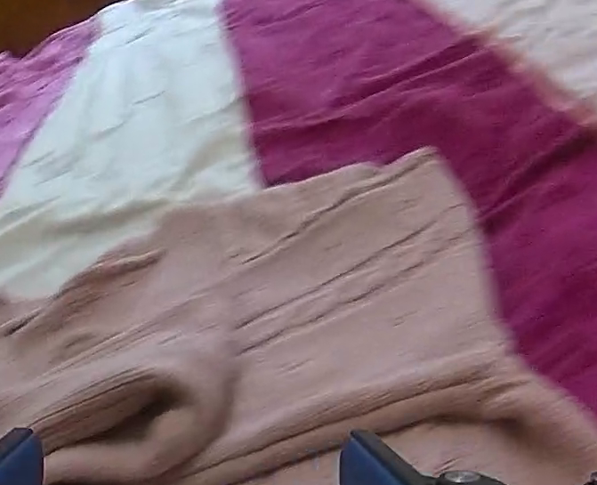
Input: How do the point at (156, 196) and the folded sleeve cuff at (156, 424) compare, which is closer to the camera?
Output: Between the point at (156, 196) and the folded sleeve cuff at (156, 424), the one that comes first in depth is the folded sleeve cuff at (156, 424).
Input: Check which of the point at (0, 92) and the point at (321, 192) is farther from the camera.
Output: Of the point at (0, 92) and the point at (321, 192), the one farther from the camera is the point at (0, 92).
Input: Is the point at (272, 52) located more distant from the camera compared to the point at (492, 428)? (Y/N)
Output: Y
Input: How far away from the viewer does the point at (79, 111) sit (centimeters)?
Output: The image puts the point at (79, 111) at a depth of 76.9 cm.
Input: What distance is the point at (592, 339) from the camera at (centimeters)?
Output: Along the camera's viewing axis, the point at (592, 339) is 21.4 cm out.
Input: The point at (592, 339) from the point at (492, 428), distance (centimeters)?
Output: The distance separating the point at (592, 339) and the point at (492, 428) is roughly 5.1 cm.
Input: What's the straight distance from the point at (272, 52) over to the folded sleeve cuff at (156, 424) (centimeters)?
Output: The point at (272, 52) and the folded sleeve cuff at (156, 424) sit about 45.2 cm from each other.
